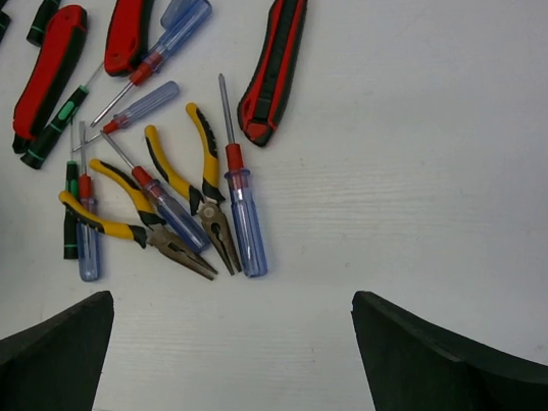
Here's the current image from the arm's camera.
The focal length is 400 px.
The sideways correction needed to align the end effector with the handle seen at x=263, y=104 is 2.8 cm right.
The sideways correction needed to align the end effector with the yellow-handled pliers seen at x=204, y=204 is 2.5 cm left.
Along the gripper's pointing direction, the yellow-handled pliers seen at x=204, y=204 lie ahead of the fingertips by 18.7 cm.
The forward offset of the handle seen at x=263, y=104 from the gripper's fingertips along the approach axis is 23.8 cm.
